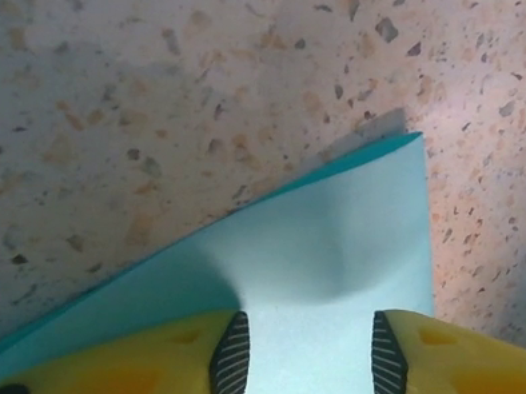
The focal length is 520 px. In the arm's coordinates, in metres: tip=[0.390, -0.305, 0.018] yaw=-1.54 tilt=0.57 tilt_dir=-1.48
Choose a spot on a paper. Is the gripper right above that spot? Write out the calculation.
Paper: pixel (327, 249)
Going straight down, the gripper lands at: (289, 311)
Error right in the picture ≈ 0.007 m
Error up in the picture ≈ 0.011 m
Picture right, in the arm's axes = (cos(yaw), sin(yaw)) = (cos(-1.54), sin(-1.54)) = (0.031, -1.000)
Picture up, in the arm's axes = (-sin(yaw), cos(yaw)) = (1.000, 0.031)
Move = error right × picture right + error up × picture up = 0.007 × (0.031, -1.000) + 0.011 × (1.000, 0.031) = (0.011, -0.007) m
New position = tip + move = (0.390, -0.305) + (0.011, -0.007) = (0.401, -0.312) m
Distance to move = √(0.011² + (-0.007)²) = 0.013 m
Lined up (within 0.02 m)? 0.013 < 0.02, so yes
